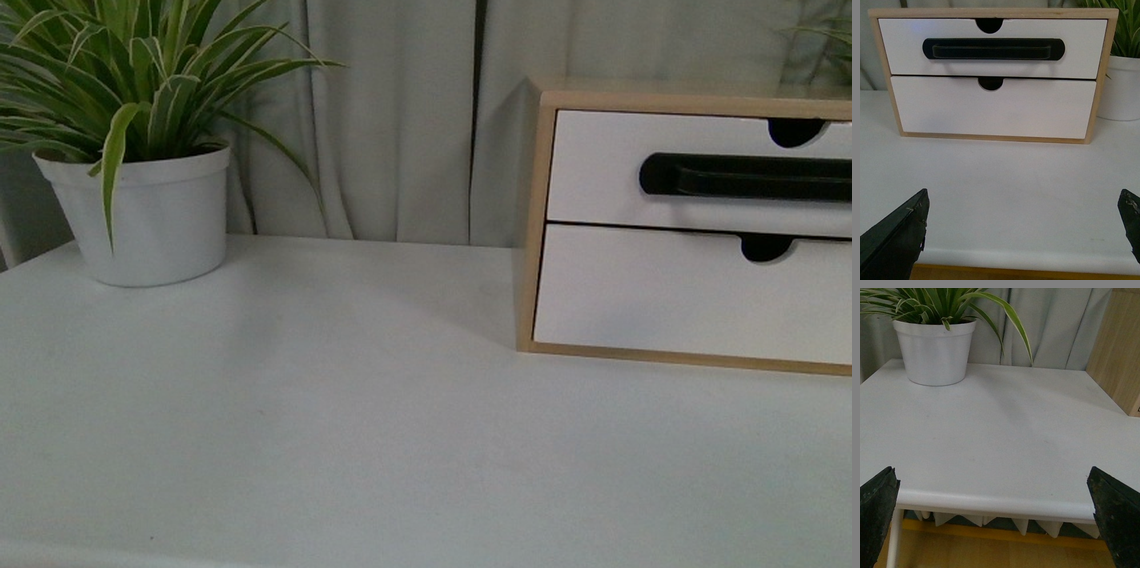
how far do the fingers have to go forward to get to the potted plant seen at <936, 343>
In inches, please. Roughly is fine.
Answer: 16 inches
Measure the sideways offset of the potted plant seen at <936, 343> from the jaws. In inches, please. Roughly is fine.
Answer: left by 3 inches
